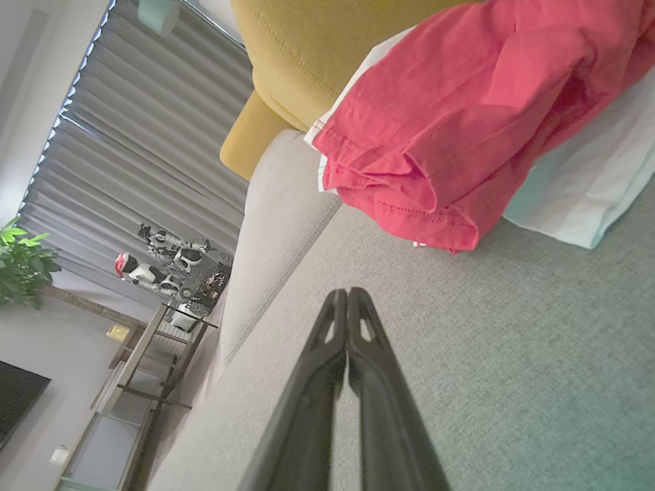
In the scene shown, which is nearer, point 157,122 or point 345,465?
point 345,465

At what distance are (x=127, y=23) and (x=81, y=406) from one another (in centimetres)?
333.1

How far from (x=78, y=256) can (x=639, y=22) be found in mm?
4598

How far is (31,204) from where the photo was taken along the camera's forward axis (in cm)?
351.3

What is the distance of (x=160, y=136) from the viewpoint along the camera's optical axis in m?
3.57

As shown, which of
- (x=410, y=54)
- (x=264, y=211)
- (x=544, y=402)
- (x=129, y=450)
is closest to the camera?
(x=544, y=402)

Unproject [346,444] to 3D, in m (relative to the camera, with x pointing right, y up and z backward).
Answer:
(0.011, -0.123, -0.197)

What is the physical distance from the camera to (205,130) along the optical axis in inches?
142.39

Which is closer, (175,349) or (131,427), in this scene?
(131,427)

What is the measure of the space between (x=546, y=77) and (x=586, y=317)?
0.325 ft

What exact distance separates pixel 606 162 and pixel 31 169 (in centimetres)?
426.7

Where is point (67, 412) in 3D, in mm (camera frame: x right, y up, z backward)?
(-1929, -1236, -2430)

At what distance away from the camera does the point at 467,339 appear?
169 millimetres

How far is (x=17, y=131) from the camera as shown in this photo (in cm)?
312.0

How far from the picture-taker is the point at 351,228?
14.40 inches

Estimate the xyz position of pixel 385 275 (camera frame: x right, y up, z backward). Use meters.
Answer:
(0.044, -0.023, -0.253)

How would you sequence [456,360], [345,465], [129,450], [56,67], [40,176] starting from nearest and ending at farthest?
[456,360]
[345,465]
[129,450]
[56,67]
[40,176]

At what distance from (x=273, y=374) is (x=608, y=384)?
280 mm

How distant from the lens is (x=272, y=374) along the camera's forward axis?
0.33 m

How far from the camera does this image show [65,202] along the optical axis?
3.57 meters

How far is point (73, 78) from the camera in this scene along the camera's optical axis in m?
3.10

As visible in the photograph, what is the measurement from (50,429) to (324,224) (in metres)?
2.87

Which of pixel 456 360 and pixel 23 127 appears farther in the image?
pixel 23 127
